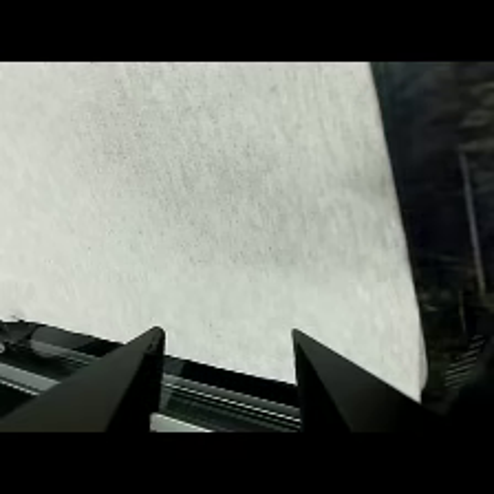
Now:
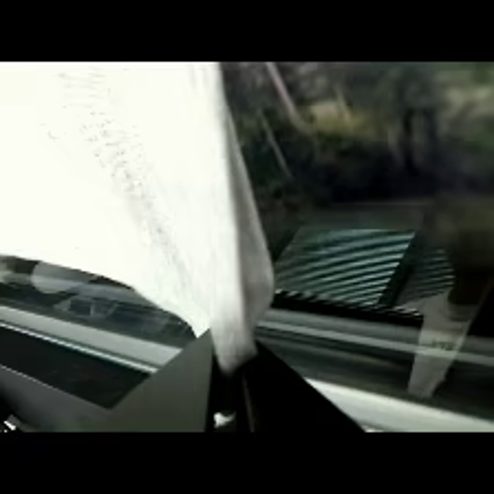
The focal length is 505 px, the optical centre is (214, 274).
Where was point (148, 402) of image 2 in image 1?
on the gripper
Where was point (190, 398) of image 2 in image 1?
on the gripper
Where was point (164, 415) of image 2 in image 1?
on the gripper
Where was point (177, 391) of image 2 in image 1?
on the gripper
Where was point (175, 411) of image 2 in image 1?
on the gripper
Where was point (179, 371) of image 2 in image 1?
on the gripper
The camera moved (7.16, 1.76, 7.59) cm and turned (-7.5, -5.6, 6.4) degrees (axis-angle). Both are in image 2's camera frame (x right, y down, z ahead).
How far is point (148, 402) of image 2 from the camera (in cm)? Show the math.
In image 1: it moves with the camera, so can't triangulate
Depth by eye ≈ 11.0 cm
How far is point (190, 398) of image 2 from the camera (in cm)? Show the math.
In image 1: it moves with the camera, so can't triangulate
Depth by eye ≈ 11.4 cm
